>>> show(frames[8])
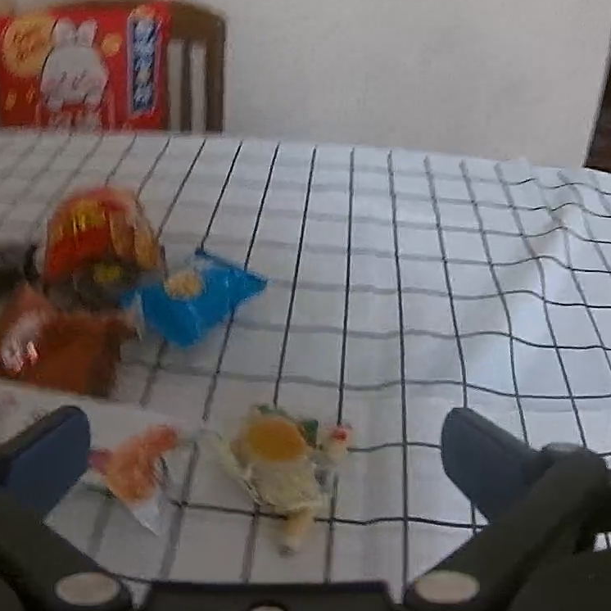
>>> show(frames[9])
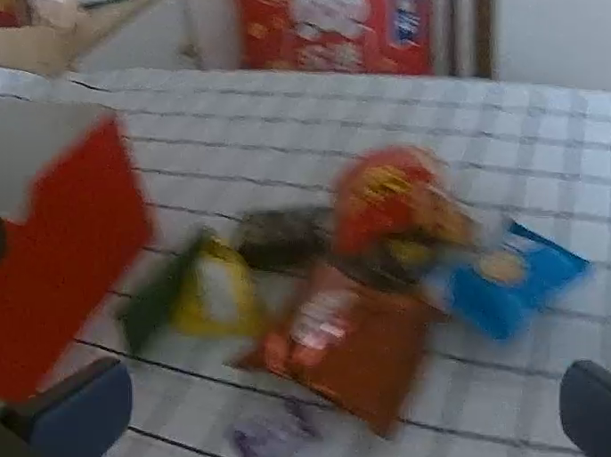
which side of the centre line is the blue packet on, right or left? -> right
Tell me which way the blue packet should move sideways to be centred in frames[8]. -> right
